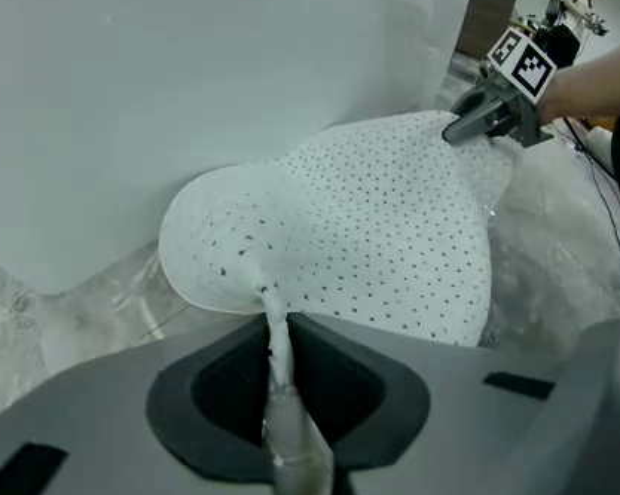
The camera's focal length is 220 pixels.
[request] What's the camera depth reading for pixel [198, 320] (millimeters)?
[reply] 229 mm
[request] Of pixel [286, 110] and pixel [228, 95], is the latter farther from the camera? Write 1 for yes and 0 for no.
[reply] 0
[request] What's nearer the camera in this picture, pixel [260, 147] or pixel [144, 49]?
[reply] pixel [144, 49]
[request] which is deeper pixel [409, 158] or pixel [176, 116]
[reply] pixel [409, 158]
